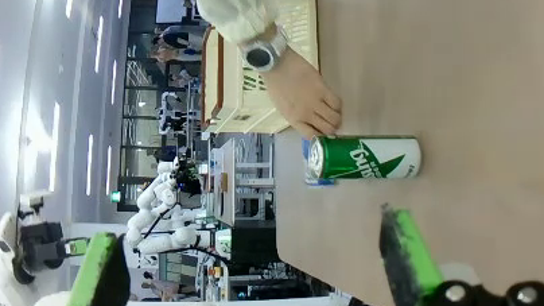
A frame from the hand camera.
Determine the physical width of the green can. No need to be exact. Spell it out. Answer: five centimetres
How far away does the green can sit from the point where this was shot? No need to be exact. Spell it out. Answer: fifty-six centimetres
